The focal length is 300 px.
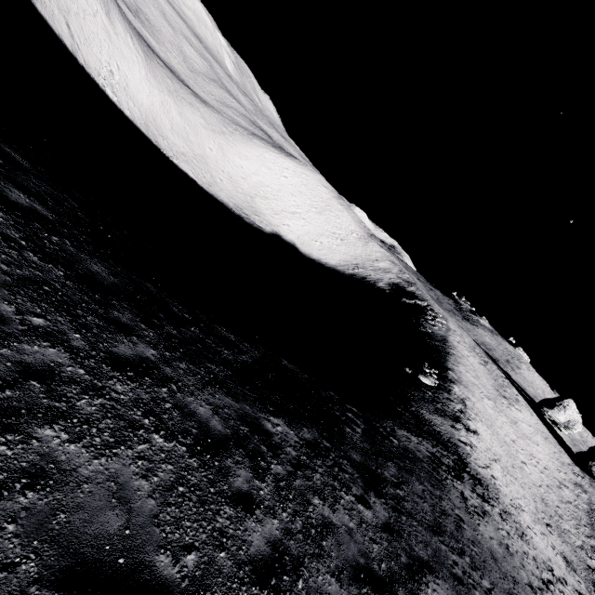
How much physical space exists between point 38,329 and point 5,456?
1973 millimetres

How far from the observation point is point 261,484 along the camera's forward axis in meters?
6.05

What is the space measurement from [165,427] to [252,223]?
66.5 m

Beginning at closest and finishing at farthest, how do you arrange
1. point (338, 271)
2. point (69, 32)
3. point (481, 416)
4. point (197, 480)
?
1. point (197, 480)
2. point (481, 416)
3. point (69, 32)
4. point (338, 271)

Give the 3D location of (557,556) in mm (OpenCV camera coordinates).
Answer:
(22327, 22247, 25562)

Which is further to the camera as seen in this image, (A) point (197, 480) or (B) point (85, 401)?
(A) point (197, 480)

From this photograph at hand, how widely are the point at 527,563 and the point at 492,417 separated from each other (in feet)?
95.9

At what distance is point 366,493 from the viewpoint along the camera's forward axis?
9352 mm

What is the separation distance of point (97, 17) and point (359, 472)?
70692 mm

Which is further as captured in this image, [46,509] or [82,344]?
[82,344]

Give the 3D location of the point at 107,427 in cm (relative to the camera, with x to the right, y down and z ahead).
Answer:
(-276, 188, 432)

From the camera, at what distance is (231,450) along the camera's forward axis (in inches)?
239

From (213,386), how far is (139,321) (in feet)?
7.39

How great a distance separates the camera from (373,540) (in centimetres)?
779

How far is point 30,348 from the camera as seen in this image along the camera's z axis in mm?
4223

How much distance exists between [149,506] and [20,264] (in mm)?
4544

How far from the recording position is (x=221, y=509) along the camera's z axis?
16.0ft

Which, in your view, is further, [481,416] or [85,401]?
[481,416]

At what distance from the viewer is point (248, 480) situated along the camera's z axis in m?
5.84

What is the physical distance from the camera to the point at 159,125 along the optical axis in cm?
5834

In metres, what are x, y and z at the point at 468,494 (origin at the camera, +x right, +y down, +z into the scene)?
(10.24, 11.80, 17.86)

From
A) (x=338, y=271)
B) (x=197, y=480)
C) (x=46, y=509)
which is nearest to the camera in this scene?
(x=46, y=509)

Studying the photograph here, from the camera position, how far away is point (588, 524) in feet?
133
